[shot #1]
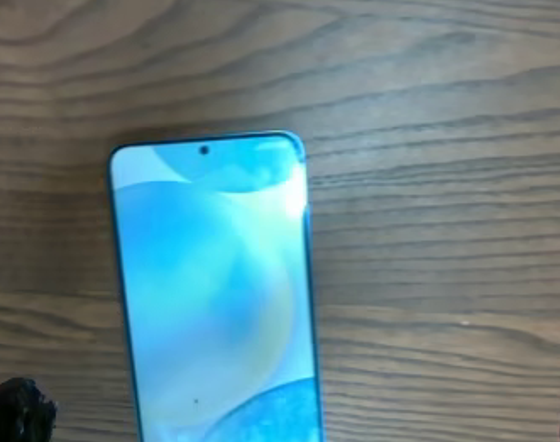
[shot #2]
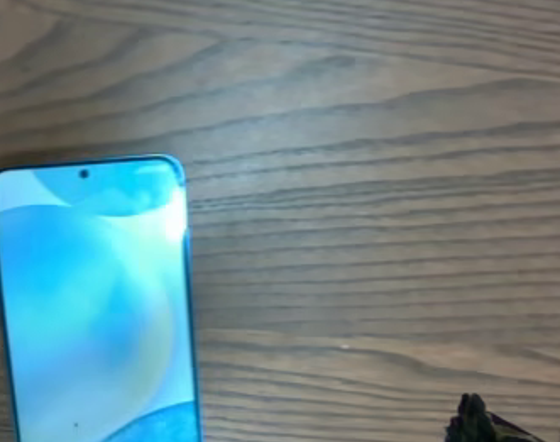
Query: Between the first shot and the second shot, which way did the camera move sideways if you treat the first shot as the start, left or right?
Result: Right
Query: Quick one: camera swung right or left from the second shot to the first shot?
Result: Left
